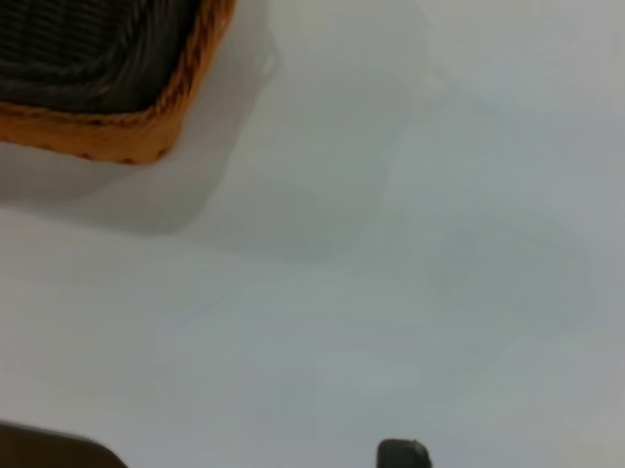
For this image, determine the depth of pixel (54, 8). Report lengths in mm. Roughly 508 millimeters
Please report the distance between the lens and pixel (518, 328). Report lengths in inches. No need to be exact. Roughly 18 inches
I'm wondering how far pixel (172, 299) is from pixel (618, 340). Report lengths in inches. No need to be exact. Roughly 10 inches
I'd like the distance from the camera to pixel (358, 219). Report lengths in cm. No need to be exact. Roughly 49 centimeters
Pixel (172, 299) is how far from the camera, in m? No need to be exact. Roughly 0.47 meters
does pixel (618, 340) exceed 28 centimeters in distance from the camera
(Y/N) Y
